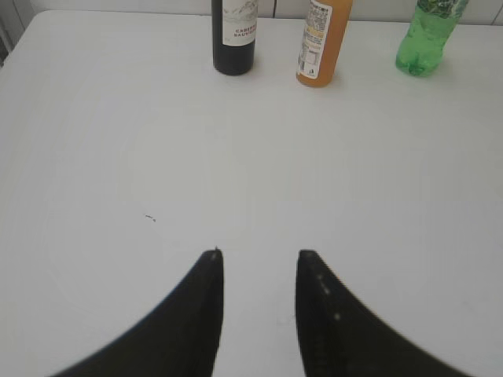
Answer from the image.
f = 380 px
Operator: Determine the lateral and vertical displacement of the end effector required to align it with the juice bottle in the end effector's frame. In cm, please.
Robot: 8.0 centimetres right, then 6.0 centimetres up.
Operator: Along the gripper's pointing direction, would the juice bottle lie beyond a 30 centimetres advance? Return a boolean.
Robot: True
